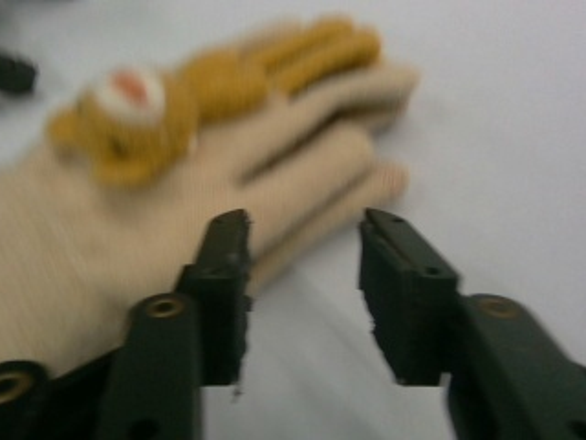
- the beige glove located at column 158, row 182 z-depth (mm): 129
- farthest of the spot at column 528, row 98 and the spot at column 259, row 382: spot at column 528, row 98
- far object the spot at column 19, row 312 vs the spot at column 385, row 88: spot at column 385, row 88
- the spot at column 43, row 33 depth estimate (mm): 226
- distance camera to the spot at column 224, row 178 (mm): 130
